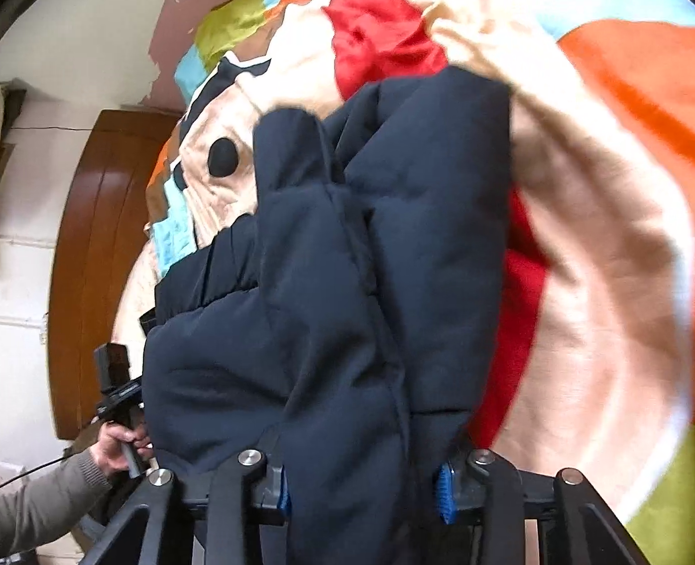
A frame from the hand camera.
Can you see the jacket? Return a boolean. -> True
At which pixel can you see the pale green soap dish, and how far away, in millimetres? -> This image doesn't seem to have a pale green soap dish in it.
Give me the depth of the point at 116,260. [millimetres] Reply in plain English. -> By my estimate, the point at 116,260 is 964 mm from the camera.
